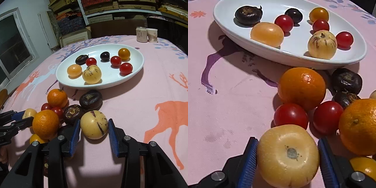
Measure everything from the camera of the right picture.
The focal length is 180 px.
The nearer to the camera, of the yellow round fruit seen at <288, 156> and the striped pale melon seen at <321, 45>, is the yellow round fruit.
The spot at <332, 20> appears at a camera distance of 0.348 m.
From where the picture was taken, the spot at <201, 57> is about 0.210 m away.
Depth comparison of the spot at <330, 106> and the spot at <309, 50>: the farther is the spot at <309, 50>.
